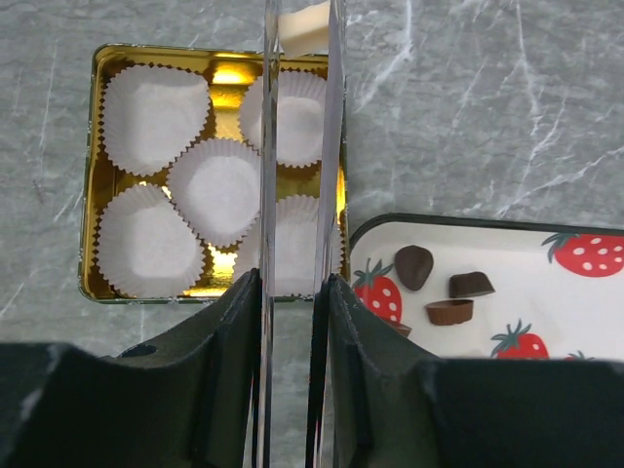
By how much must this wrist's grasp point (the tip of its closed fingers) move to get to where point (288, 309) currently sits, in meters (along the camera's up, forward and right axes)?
(-0.039, 0.147, -0.012)

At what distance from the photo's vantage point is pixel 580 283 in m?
0.325

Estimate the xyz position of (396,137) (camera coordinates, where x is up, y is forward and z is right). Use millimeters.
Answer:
(84, 324, 73)

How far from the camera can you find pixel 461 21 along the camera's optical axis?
34.5 centimetres

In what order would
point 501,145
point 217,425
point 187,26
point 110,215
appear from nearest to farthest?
point 217,425 → point 110,215 → point 187,26 → point 501,145

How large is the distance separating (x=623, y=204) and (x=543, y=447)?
1.358 ft

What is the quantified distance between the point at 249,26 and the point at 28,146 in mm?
198

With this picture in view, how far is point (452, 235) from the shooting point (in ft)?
1.014

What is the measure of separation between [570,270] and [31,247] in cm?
43.3

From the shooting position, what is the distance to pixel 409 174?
1.054 ft

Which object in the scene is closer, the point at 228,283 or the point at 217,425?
the point at 217,425

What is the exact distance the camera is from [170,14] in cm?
31.3

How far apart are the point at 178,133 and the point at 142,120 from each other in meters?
0.029

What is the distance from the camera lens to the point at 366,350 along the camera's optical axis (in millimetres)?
77

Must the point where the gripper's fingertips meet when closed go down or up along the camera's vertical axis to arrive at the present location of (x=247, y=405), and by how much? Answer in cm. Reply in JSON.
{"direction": "down", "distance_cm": 2.9}

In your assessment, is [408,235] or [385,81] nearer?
[408,235]

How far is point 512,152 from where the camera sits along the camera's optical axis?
335 mm

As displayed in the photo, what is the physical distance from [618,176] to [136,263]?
422 mm

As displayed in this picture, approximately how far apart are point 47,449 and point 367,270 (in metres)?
0.280

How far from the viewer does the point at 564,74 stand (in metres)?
0.351

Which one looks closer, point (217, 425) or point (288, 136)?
point (217, 425)

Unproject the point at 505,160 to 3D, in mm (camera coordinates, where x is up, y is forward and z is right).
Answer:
(67, 334, 172)

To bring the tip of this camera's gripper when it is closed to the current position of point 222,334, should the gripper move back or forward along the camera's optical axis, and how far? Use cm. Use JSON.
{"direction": "back", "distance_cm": 6.5}

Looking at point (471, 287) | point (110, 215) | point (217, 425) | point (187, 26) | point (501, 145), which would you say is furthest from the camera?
point (501, 145)

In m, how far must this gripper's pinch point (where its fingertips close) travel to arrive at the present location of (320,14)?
0.117

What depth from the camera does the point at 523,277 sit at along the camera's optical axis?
1.047 feet

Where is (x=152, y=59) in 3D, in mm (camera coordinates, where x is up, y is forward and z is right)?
(125, 268, -112)
